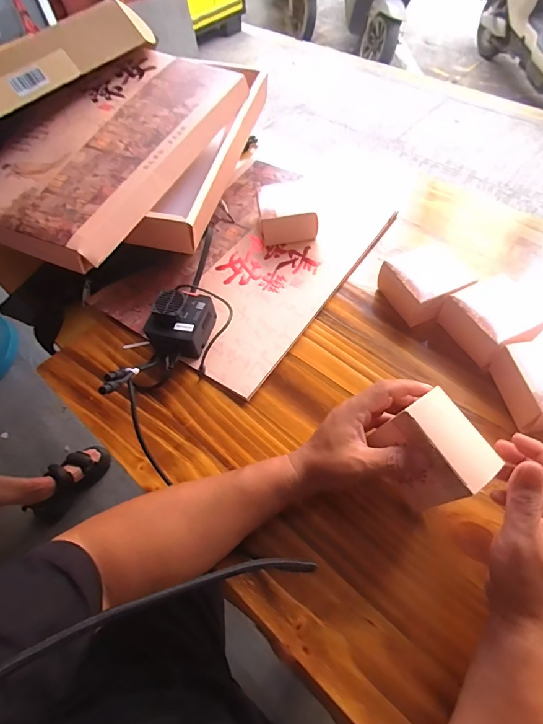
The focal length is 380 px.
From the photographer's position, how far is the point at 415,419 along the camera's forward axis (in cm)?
31.7

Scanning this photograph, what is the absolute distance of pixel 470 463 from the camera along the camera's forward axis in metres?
0.31

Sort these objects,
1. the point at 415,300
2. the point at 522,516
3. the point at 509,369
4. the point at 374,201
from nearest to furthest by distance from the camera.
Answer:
the point at 522,516 < the point at 509,369 < the point at 415,300 < the point at 374,201

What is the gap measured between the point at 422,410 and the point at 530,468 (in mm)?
86

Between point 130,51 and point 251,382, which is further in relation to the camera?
point 130,51

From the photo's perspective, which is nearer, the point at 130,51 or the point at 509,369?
the point at 509,369

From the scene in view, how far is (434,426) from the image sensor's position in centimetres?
31.5

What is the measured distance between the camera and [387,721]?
12.15 inches

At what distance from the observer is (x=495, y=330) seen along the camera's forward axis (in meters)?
0.45

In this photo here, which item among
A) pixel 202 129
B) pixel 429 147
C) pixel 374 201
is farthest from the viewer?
pixel 429 147

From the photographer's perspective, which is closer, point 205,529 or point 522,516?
point 522,516

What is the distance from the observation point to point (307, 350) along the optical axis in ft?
1.68

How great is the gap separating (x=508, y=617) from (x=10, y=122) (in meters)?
0.84

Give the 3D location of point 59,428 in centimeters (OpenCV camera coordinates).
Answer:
(-80.7, 25.4, 145.8)

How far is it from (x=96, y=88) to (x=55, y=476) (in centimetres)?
103.7

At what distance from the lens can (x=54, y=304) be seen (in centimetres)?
61.0

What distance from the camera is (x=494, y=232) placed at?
0.65 meters

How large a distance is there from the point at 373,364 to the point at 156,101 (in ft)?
1.71

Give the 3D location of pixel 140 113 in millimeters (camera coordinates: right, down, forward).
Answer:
(-197, -373, 589)

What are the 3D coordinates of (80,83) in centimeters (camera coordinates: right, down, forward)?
(-29.7, -43.4, 61.3)

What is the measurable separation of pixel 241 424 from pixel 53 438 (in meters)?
1.27

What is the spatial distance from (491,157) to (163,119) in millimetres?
2204

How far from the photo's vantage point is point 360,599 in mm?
361
